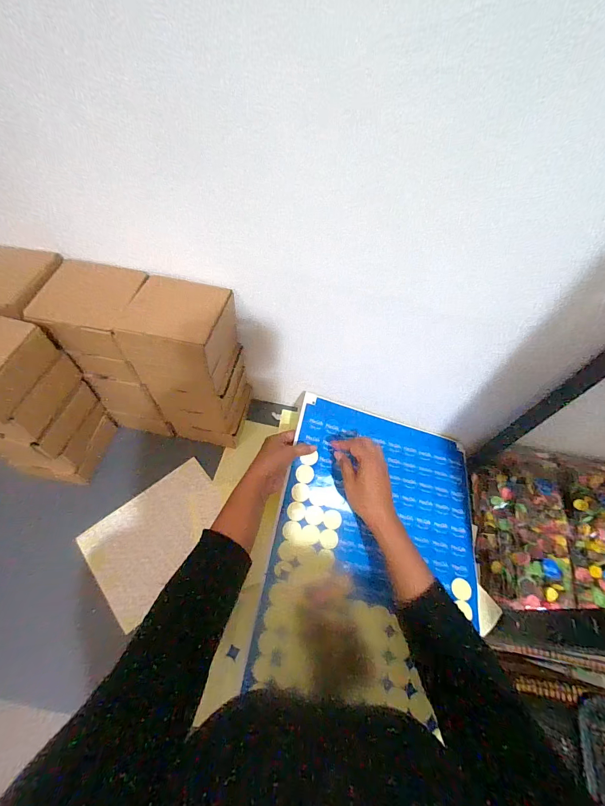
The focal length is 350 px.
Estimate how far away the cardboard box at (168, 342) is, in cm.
47.0
